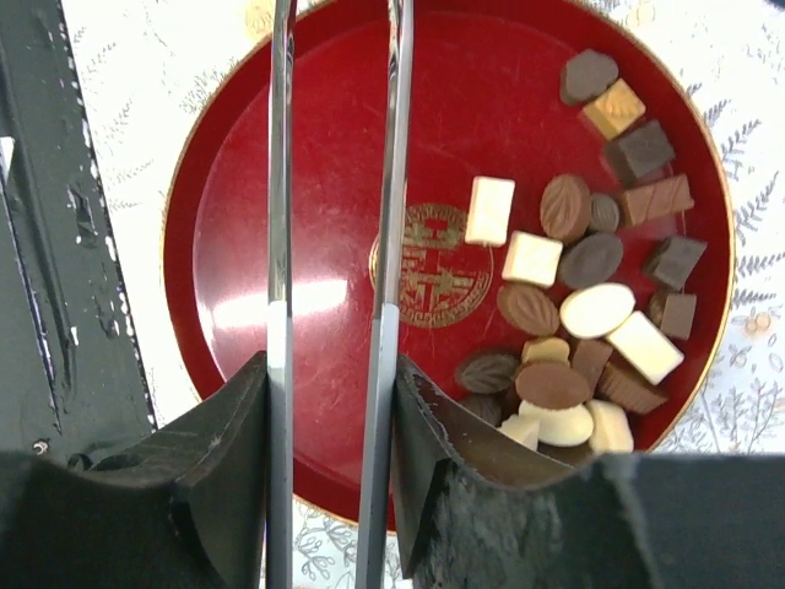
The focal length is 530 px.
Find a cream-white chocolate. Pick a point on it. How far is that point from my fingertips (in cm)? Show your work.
Where the fingertips would meet: at (332, 366), depth: about 14.9 cm
Cream-white chocolate: at (638, 340), depth: about 28.2 cm
Forward = object depth - fingertip depth = 28.2 - 14.9 = 13.3 cm
Right of the fingertips: about 16.3 cm
Down from the fingertips: about 0.3 cm
Distance = sqrt(forward^2 + right^2 + down^2) = sqrt(13.3^2 + 16.3^2 + 0.3^2) = 21.0 cm
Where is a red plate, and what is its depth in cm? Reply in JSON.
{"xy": [493, 128], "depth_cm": 29.5}
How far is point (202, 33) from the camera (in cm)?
30.9
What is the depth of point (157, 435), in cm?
8.9
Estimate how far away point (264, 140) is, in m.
0.31
